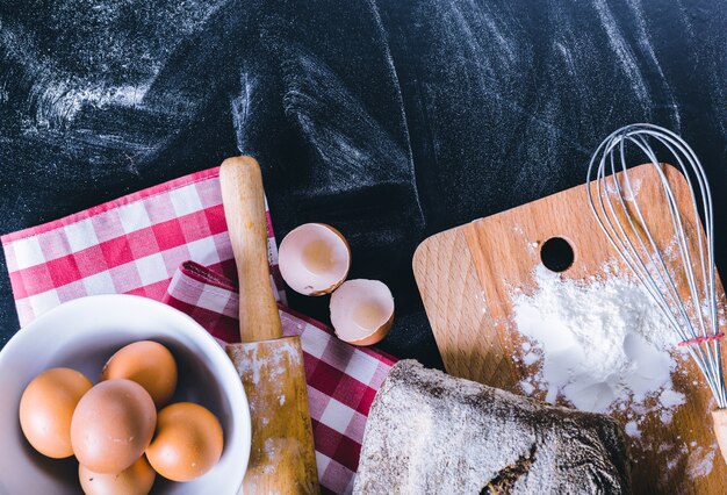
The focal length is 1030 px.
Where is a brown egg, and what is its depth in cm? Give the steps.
Location: (51, 410)
Edges: (42, 453), (62, 368)
Size in pixels = sqrt((62 - 42)**2 + (453 - 368)**2) = 87 px
Real size ~ 4.7 cm
Distance from the camera = focal length * real size / size in pixels = 1030 * 4.7 / 87 = 55.6 cm
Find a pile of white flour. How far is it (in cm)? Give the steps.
Location: (597, 343)
Edges: (513, 293), (684, 397)
Size in pixels = sqrt((684 - 513)**2 + (397 - 293)**2) = 200 px
Real size ~ 12.7 cm
Distance from the camera = focal length * real size / size in pixels = 1030 * 12.7 / 200 = 65.4 cm
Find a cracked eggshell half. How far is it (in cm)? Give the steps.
Location: (314, 259)
Edges: (286, 282), (343, 236)
Size in pixels = sqrt((343 - 286)**2 + (282 - 236)**2) = 73 px
Real size ~ 4.9 cm
Distance from the camera = focal length * real size / size in pixels = 1030 * 4.9 / 73 = 69.1 cm
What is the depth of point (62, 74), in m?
0.698
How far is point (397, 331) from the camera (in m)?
0.695
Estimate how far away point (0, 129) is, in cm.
69.7
